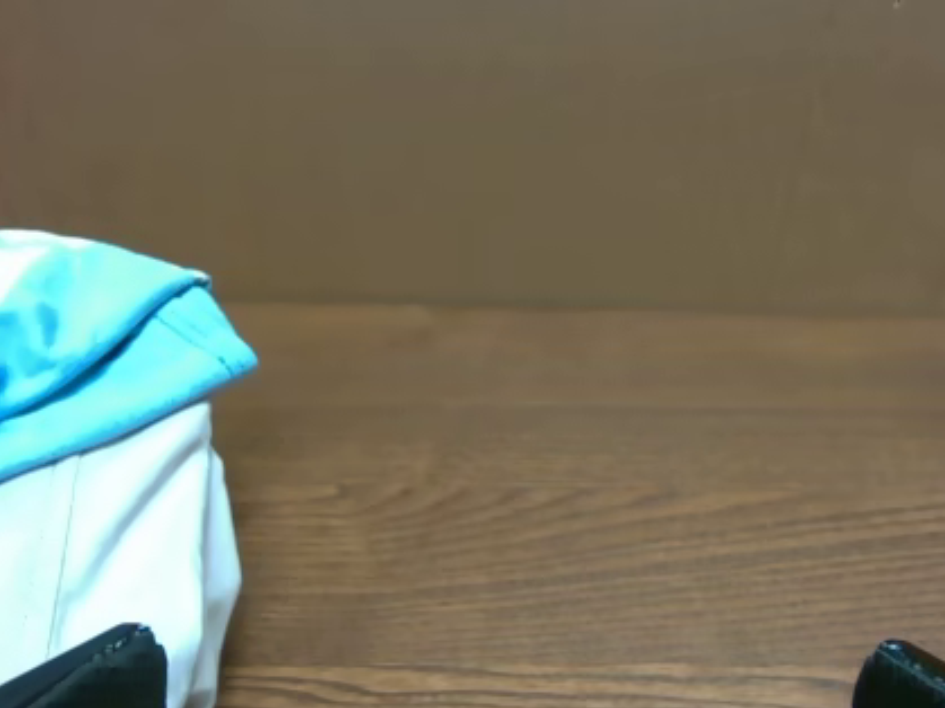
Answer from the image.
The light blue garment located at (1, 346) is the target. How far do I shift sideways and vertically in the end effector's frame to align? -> 18.8 centimetres to the left, 2.4 centimetres down
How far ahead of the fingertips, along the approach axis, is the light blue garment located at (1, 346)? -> About 17.6 centimetres
